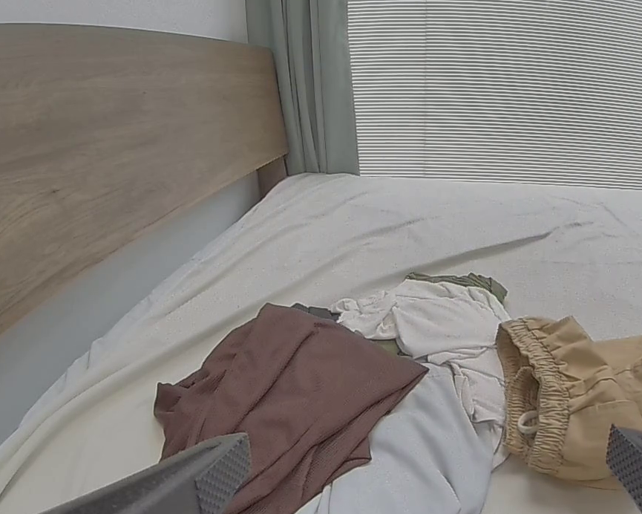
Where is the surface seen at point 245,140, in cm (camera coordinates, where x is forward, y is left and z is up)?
(114.2, 23.3, 34.2)

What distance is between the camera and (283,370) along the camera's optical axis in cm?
44.7

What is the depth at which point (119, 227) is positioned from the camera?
2.252 ft

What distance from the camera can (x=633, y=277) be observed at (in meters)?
0.59

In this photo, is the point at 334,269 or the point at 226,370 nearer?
the point at 226,370

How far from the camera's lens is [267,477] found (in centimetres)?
33.1

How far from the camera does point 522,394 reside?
0.37 metres

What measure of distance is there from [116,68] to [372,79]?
97.6 centimetres

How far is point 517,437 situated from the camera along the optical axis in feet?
1.13

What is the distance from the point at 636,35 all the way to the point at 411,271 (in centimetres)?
138.9

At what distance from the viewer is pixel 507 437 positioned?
1.161 ft

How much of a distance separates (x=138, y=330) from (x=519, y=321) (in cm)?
56.2

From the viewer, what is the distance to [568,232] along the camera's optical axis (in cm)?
80.6

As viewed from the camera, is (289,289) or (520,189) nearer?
(289,289)

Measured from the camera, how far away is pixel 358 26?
1306mm

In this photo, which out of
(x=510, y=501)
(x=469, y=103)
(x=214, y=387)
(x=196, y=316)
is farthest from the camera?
(x=469, y=103)

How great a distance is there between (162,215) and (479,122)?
45.16 inches

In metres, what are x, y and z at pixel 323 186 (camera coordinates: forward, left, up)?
(1.281, -0.004, 0.235)

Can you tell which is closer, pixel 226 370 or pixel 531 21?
pixel 226 370

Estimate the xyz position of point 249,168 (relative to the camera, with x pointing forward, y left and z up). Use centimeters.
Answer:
(116.8, 22.0, 26.3)

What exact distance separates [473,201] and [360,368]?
0.80 meters

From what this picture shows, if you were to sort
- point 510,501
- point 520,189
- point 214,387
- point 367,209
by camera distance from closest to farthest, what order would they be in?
point 510,501, point 214,387, point 367,209, point 520,189

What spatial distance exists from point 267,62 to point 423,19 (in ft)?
1.93
